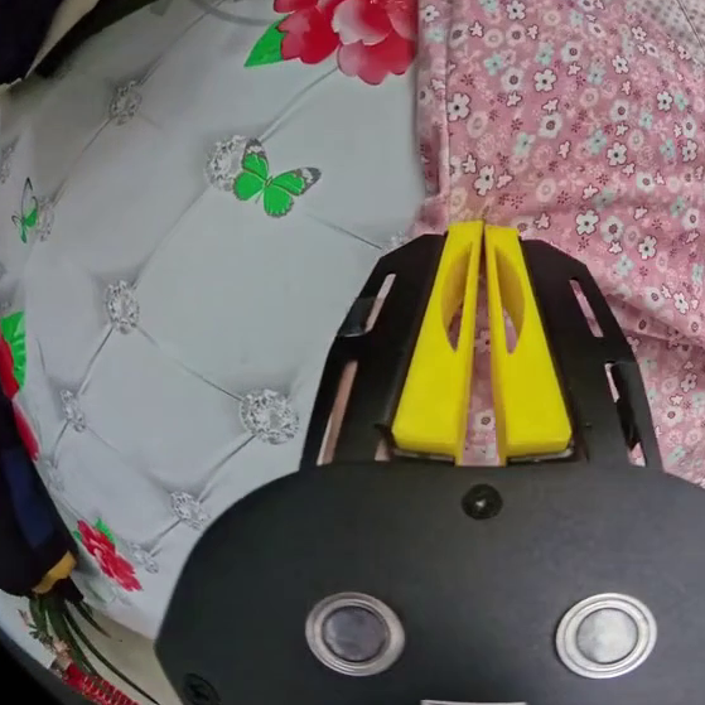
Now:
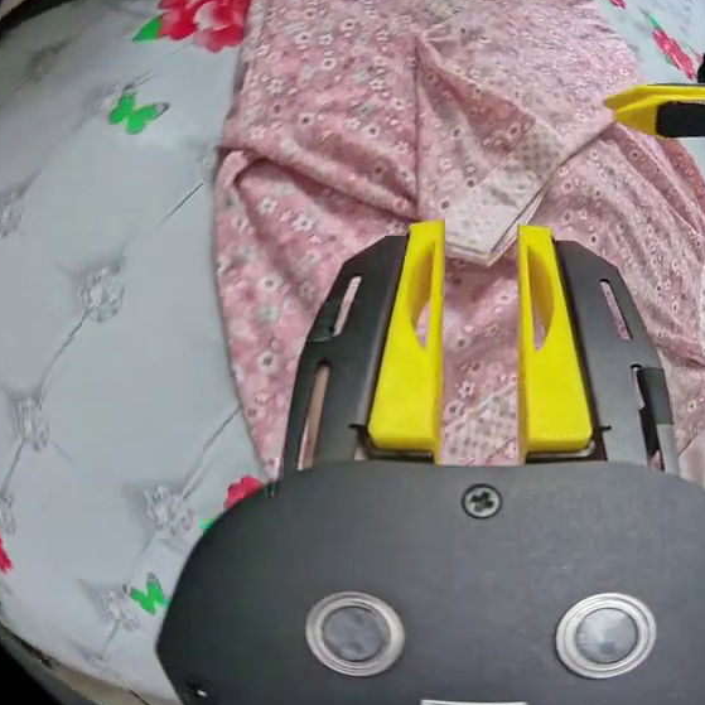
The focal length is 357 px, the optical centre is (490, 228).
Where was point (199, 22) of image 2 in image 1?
[341, 32]
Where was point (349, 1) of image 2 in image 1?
[565, 9]
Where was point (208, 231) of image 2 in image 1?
hidden
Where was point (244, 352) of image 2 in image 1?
hidden
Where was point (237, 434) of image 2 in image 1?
hidden
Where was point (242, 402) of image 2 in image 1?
hidden
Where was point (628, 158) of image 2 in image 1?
out of view
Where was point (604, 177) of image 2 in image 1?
out of view
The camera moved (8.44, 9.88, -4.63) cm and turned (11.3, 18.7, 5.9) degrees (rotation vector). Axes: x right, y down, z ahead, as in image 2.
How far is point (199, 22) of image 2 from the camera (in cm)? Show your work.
In image 1: (341, 32)
Lens distortion: too large to triangulate
Depth by eye ≈ 20.0 cm
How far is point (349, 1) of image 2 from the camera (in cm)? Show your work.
In image 1: (565, 9)
Lens distortion: too large to triangulate
Depth by eye ≈ 24.3 cm
